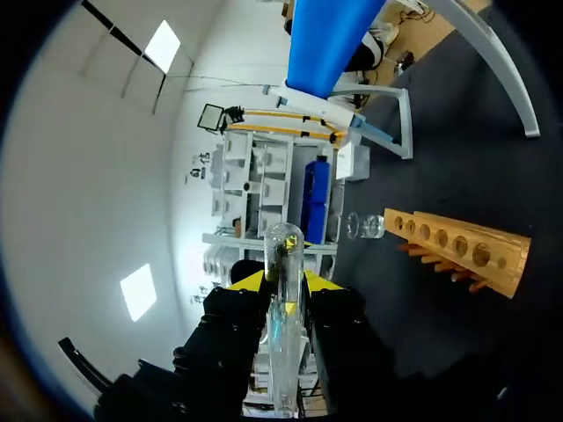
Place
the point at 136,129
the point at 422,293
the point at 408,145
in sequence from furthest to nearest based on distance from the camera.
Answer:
1. the point at 136,129
2. the point at 408,145
3. the point at 422,293

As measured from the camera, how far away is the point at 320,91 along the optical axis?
0.23m

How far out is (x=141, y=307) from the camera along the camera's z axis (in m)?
1.51

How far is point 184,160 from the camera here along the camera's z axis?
2293 mm

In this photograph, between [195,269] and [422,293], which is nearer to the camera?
[422,293]

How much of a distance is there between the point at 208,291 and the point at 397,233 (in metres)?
2.96

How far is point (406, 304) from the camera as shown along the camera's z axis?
0.27 m

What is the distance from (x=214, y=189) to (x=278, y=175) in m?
0.99

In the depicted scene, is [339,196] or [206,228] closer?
[339,196]

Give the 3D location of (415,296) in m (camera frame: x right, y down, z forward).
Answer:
(0.242, 0.170, 0.249)

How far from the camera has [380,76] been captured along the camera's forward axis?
155.2 centimetres

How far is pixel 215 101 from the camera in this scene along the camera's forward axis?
2214mm

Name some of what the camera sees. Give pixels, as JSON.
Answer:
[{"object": "rack", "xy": [462, 247]}, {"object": "tube", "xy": [286, 325]}]

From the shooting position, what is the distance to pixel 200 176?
232.6cm

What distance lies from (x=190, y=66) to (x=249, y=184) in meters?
2.40

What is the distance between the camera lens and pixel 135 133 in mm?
1416

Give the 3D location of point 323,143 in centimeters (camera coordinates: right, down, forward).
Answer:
(46.9, -75.4, 216.7)

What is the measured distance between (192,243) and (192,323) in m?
1.69
